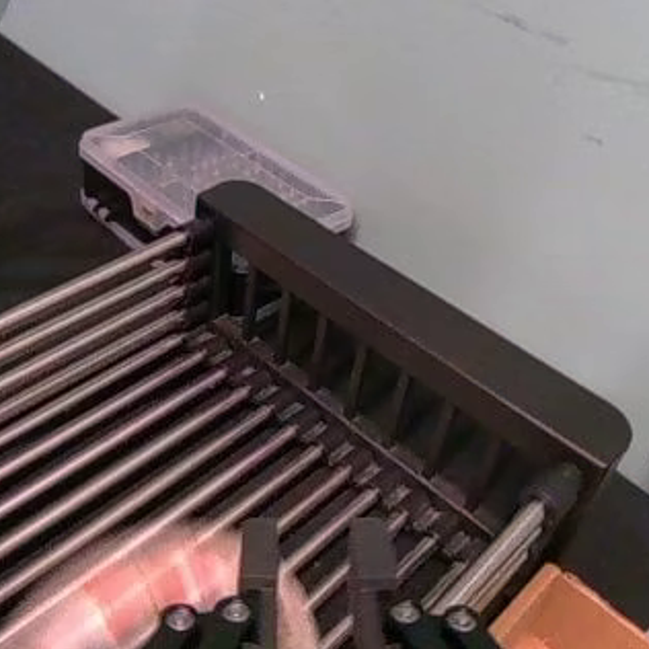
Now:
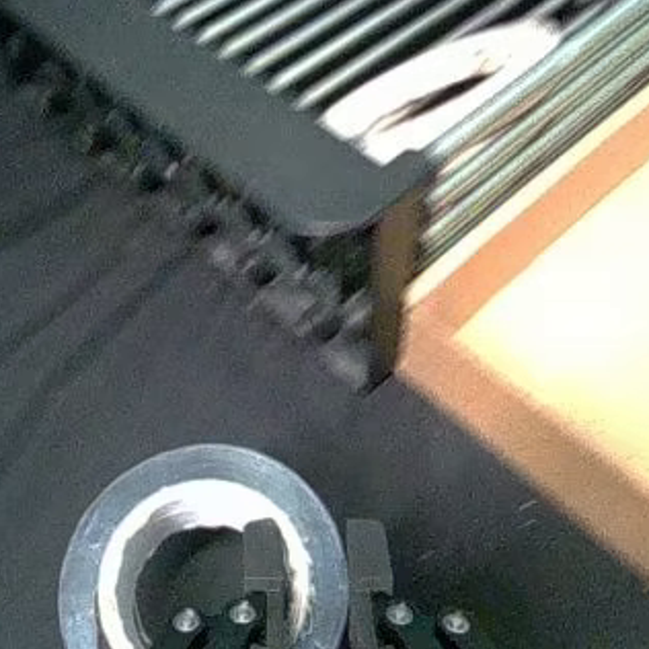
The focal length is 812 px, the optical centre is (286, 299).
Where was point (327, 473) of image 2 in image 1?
out of view
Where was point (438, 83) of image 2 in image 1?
hidden
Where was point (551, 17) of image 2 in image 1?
[355, 519]
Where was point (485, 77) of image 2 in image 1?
hidden
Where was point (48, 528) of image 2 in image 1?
out of view
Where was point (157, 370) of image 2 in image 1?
out of view
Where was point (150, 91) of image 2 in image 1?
out of view
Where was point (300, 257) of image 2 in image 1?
out of view
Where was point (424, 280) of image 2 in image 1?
out of view
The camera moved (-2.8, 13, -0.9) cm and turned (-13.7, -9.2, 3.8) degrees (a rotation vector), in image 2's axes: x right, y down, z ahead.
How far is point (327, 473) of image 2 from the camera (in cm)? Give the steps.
Match in image 1: out of view, so can't triangulate
Depth ≈ 23.8 cm
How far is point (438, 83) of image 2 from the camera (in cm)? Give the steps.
Match in image 1: hidden, so can't triangulate
Depth ≈ 30.6 cm
